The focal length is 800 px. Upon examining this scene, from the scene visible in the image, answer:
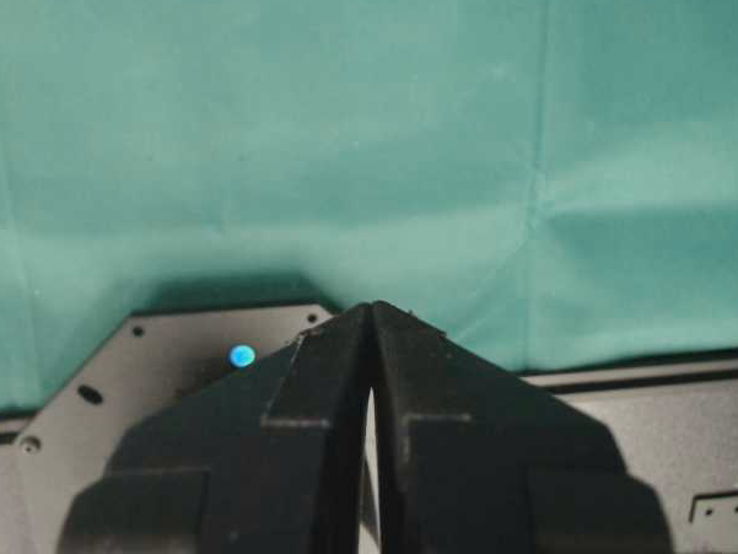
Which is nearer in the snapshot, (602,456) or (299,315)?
(602,456)

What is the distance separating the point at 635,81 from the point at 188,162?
200mm

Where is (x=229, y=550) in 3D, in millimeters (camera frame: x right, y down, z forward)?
(-13, 26, 74)

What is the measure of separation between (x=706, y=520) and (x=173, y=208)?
0.360 m

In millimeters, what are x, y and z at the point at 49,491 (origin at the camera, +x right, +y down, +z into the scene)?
(-152, 102, 380)

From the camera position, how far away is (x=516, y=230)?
0.378 m

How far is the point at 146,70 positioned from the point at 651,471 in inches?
13.45

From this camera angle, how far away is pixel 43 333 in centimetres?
36.1

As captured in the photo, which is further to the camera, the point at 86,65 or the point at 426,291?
the point at 426,291

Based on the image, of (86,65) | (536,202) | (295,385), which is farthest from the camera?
(536,202)

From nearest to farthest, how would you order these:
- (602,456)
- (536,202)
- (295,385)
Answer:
1. (602,456)
2. (295,385)
3. (536,202)

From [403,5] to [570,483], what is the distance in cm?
28.0

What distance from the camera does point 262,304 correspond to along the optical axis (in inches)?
14.50

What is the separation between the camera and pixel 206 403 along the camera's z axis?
102 mm

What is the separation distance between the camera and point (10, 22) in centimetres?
30.9

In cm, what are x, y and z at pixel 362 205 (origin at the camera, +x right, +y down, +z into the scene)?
(-0.3, -3.2, 36.1)

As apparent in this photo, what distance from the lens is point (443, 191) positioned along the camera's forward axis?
36.4 cm

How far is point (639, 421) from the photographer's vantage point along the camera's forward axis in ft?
1.431

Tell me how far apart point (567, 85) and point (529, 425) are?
0.948ft

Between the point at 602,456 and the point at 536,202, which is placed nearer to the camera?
the point at 602,456

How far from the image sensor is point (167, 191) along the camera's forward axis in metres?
0.344

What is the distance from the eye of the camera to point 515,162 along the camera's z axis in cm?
36.4

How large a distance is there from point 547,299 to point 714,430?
0.463ft
